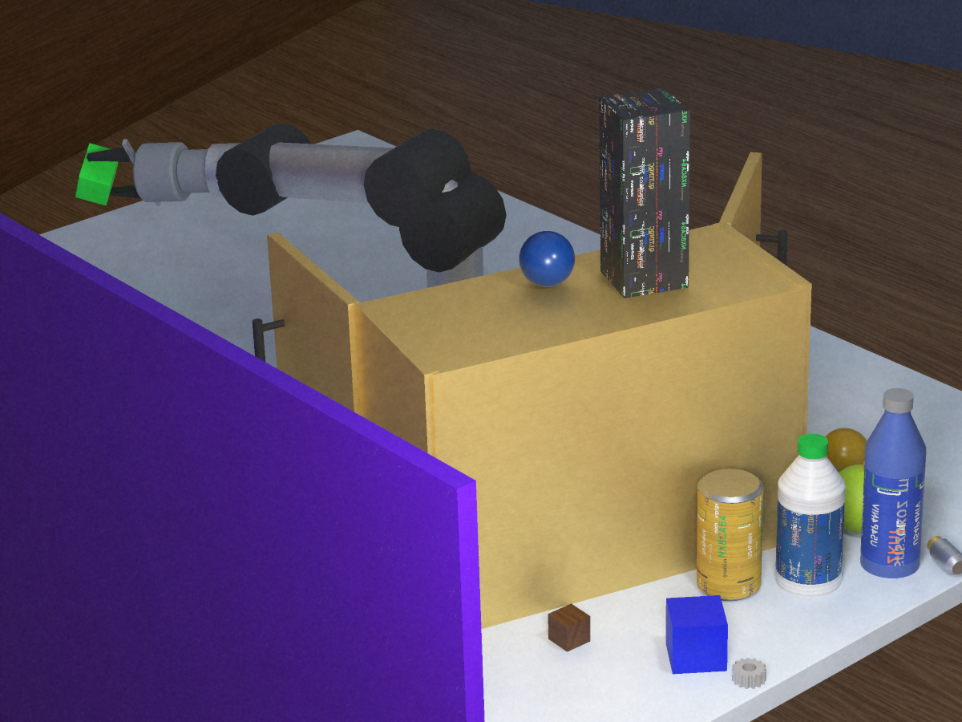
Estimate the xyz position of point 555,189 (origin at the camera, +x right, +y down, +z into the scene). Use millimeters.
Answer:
(165, -377, 5457)

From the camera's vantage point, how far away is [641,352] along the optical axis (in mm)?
2434

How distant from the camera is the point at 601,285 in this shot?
2507mm

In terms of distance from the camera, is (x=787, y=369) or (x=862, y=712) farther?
(x=862, y=712)

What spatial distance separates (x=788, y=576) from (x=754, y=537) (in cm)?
6.3

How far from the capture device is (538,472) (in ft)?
8.01

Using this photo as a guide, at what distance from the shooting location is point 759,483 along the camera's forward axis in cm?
249.0

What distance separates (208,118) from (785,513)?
142.47 inches

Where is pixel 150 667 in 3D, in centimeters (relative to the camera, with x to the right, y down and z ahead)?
(-33.9, 31.4, 254.2)

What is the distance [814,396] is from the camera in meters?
2.91

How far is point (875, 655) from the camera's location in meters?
3.80

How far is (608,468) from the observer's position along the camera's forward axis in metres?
2.48

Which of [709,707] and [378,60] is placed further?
[378,60]

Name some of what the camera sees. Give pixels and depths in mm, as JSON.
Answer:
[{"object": "block", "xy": [569, 627], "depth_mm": 2438}, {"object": "bottle", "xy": [810, 522], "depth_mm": 2484}]

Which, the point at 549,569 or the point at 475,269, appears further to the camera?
the point at 475,269

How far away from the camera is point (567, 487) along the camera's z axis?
246.3 centimetres

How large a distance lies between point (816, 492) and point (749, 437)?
4.03 inches

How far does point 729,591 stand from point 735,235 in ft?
1.24
